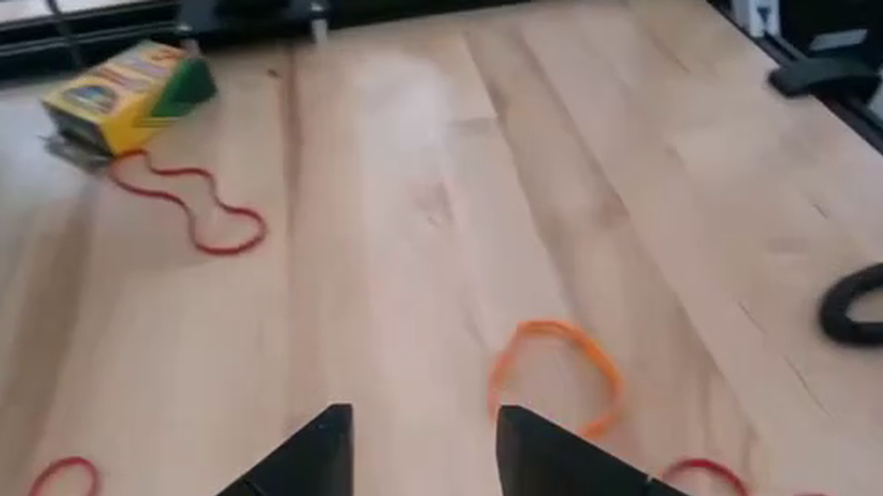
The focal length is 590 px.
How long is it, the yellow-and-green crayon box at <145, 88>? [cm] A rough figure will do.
11

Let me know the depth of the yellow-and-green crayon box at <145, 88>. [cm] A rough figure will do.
40

